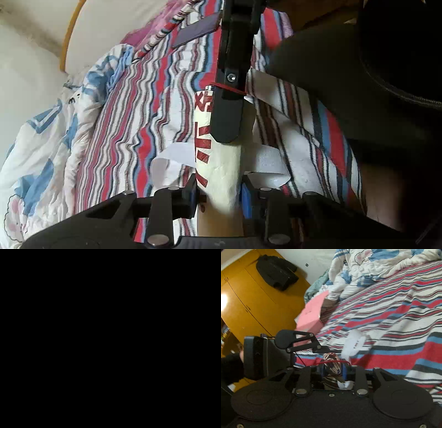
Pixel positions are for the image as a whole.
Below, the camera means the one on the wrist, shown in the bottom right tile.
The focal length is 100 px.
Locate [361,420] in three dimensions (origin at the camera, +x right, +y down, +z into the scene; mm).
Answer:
(14, 39, 36)

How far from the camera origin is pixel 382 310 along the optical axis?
0.977ft

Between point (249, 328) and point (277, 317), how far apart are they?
0.476 metres

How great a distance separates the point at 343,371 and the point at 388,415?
6.7 centimetres

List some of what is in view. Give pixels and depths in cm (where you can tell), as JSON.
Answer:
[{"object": "pink box", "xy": [310, 316], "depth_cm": 71.3}, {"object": "white handle", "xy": [353, 344]}, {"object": "black garment", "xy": [276, 272], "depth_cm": 117.6}]

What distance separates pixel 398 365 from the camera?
0.148 m

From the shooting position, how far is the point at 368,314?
339 millimetres

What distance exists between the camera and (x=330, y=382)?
23.8 centimetres

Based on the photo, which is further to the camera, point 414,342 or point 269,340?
point 269,340

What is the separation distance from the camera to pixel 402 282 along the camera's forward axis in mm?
318

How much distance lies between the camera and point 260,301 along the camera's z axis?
3.971 feet

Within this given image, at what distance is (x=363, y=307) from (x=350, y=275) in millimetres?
517

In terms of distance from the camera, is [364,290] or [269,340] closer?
[269,340]

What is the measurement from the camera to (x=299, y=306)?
1.621 m

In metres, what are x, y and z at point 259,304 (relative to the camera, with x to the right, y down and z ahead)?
(-1.088, -0.516, 1.197)

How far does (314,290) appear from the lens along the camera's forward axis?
3.392 ft

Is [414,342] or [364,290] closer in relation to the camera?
[414,342]

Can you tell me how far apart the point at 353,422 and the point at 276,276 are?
69.53 inches
